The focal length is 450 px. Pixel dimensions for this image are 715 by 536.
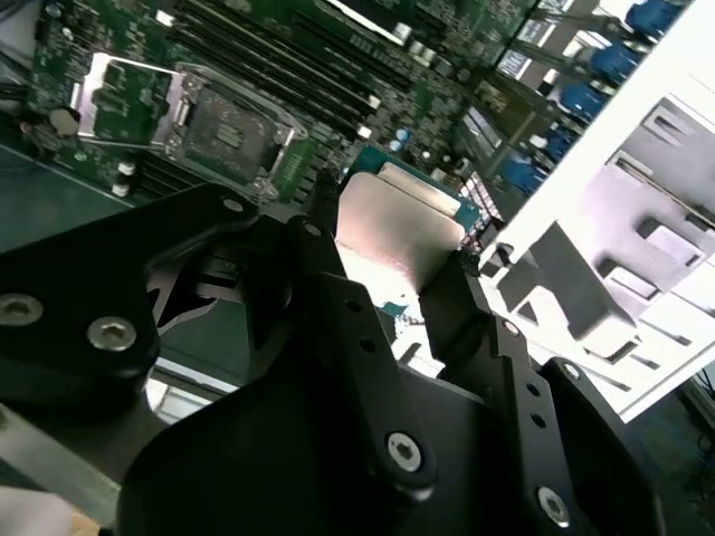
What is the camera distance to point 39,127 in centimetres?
33.7

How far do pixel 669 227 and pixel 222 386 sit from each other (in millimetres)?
384

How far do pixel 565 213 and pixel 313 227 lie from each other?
0.328m

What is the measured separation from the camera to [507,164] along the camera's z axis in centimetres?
22.8

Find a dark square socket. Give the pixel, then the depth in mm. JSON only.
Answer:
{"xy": [225, 125], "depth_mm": 332}

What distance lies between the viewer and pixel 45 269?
0.068m

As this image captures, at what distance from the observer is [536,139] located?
0.720ft

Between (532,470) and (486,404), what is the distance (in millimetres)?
22

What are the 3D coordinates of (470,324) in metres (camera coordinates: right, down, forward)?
(0.033, 0.017, 0.127)

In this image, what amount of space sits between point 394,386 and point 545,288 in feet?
1.095

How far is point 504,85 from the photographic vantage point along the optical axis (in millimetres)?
267

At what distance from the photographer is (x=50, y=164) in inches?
13.76

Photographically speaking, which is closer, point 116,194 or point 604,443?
point 604,443

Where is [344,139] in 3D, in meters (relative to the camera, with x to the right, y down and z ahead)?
(-0.008, -0.096, 0.335)

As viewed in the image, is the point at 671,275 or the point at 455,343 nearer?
the point at 455,343

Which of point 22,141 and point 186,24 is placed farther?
point 22,141

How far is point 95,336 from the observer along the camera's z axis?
6.2 centimetres

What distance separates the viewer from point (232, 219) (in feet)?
0.329

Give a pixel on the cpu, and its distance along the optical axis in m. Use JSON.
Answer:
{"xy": [397, 229], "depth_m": 0.143}
